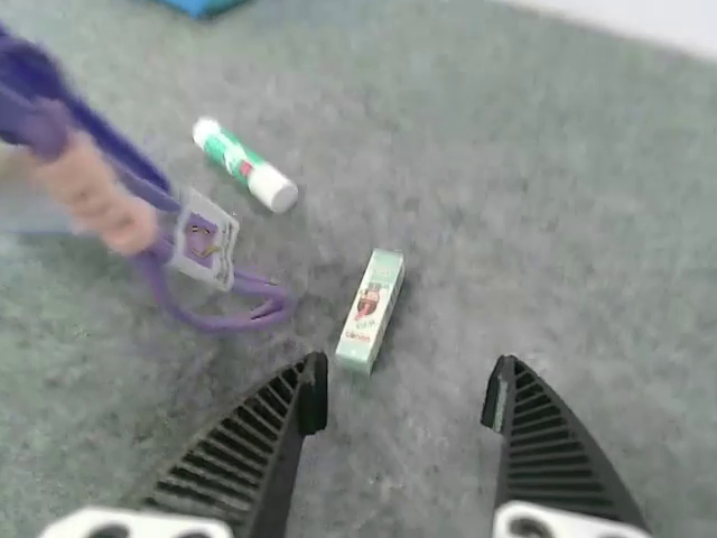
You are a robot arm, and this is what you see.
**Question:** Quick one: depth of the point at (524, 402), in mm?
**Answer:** ~107 mm

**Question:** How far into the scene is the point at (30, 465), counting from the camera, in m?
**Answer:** ~0.221 m

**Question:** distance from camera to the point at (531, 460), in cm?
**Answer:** ~8.9 cm

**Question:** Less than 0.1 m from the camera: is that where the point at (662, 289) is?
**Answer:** no

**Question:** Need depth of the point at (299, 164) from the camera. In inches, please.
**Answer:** ~11.9 in

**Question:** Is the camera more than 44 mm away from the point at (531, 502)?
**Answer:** yes

